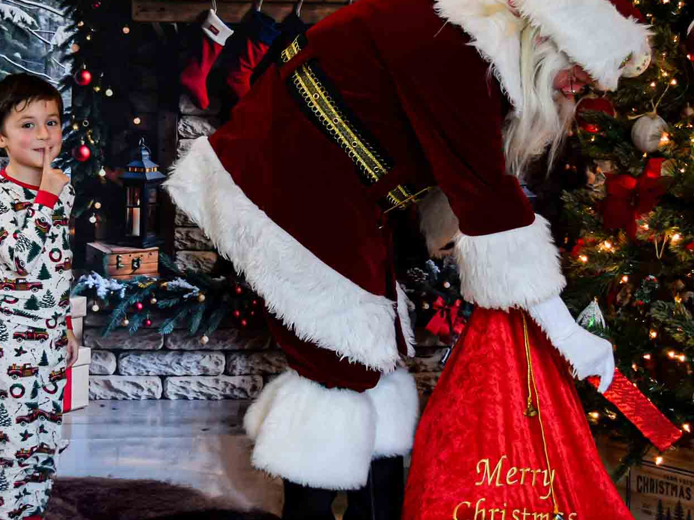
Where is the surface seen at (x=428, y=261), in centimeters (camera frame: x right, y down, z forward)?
(36, 1, 403)

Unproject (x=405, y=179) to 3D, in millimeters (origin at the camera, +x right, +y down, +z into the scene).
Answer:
(129, -177, 2010)

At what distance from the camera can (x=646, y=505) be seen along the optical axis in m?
2.36

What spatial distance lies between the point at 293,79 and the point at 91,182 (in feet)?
7.62

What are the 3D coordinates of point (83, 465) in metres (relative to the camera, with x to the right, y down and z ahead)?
(-0.89, 0.70, 3.05)

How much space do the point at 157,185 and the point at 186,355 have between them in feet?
2.59

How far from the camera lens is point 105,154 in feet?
13.5

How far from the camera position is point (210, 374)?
4194mm

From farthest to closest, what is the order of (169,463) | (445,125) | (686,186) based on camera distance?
(169,463) → (686,186) → (445,125)

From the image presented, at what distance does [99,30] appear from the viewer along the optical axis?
13.3 ft

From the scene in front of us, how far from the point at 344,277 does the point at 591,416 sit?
0.85m

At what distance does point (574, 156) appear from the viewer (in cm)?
432

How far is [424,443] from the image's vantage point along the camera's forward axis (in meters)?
2.10

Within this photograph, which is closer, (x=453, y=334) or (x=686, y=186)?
(x=686, y=186)

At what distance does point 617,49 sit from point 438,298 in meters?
2.23

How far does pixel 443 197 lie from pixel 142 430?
1898mm

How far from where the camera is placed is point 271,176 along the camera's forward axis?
6.50ft

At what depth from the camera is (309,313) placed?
6.36 feet

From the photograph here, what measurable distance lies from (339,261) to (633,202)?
0.99 meters

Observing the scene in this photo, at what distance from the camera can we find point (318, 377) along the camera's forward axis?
1.99 metres

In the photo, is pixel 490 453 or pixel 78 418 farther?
pixel 78 418

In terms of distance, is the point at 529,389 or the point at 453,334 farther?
the point at 453,334

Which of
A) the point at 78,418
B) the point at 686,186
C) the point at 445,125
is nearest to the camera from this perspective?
the point at 445,125
